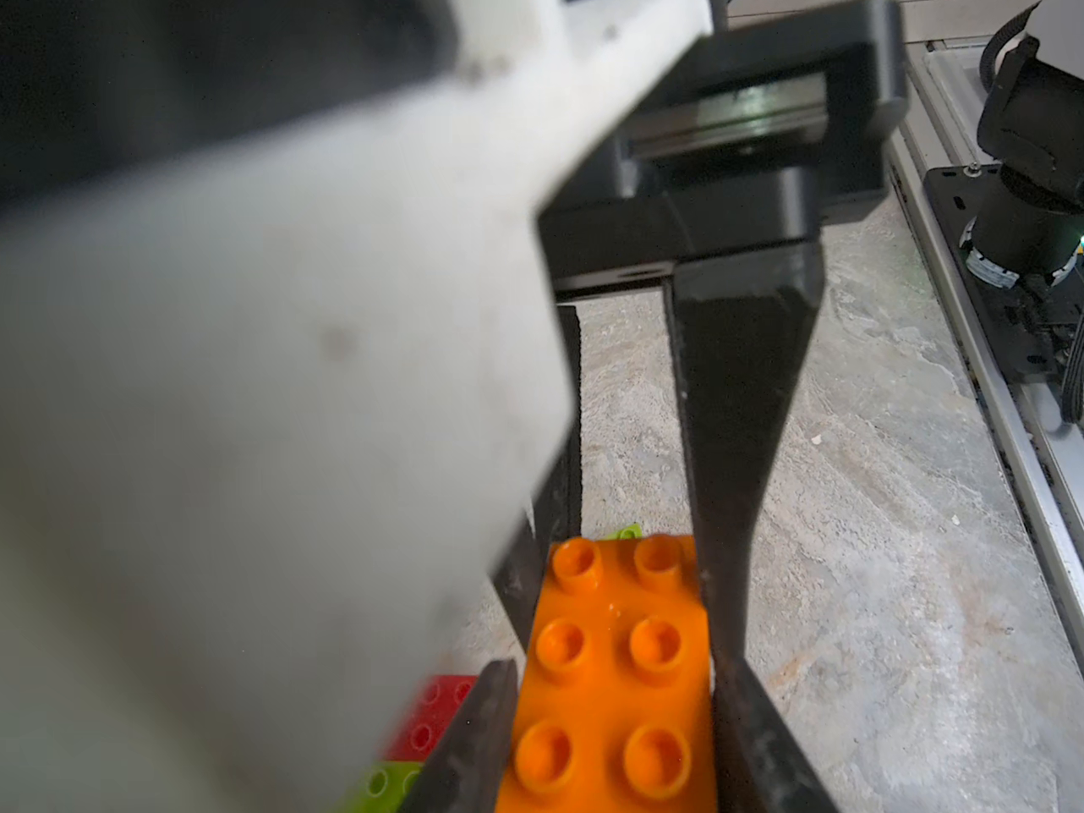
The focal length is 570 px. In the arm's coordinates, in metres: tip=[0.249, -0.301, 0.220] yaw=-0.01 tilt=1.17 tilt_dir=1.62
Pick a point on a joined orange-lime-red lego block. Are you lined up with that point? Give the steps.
Joined orange-lime-red lego block: at (610, 767)
Where the gripper would land if lowered vertically: (620, 670)
Gap right in the picture ≈ 0.000 m
Gap up in the picture ≈ -0.014 m
Picture right, in the arm's axes = (cos(yaw), sin(yaw)) = (cos(-0.01), sin(-0.01)) = (1.000, -0.010)
Picture up, in the arm's axes = (-sin(yaw), cos(yaw)) = (0.010, 1.000)
Move = gap right · picture right + gap up · picture up = 0.000 · (1.000, -0.010) + (-0.014) · (0.010, 1.000) = (0.000, -0.014) m
New position = tip + move = (0.249, -0.301) + (0.000, -0.014) = (0.249, -0.315) m
Distance to move = √(0.000² + (-0.014)²) = 0.014 m
Lined up (within 0.02 m)? 0.014 < 0.02, so yes
